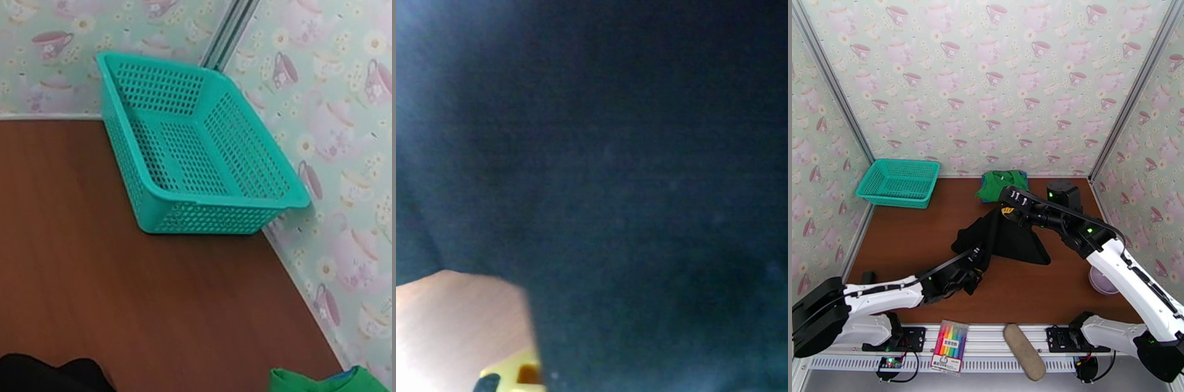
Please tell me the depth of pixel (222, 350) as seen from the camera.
529 millimeters
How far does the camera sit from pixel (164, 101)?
824 millimeters
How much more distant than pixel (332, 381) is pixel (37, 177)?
124 millimeters
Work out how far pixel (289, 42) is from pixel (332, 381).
528 millimeters
